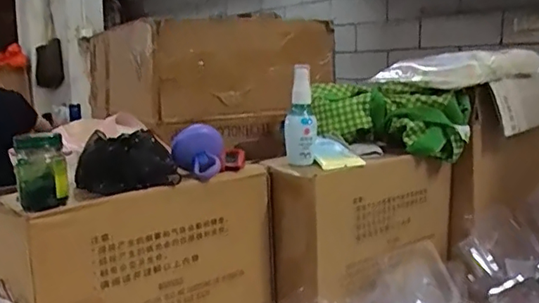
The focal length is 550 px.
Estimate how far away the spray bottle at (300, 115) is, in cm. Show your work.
Opposite edges: (300, 63), (300, 166)
Real span ≈ 12.4 cm
Span in pixels = 166 − 63 = 103 px
Distance from the camera = focal length × real span ÷ span in pixels = 550 × 12.4 ÷ 103 = 66.2 cm
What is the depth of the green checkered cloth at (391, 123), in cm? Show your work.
Opposite edges: (312, 108), (469, 127)
Real span ≈ 21.9 cm
Span in pixels = √((469 − 312)² + (127 − 108)²) = 158 px
Distance from the camera = focal length × real span ÷ span in pixels = 550 × 21.9 ÷ 158 = 76.2 cm
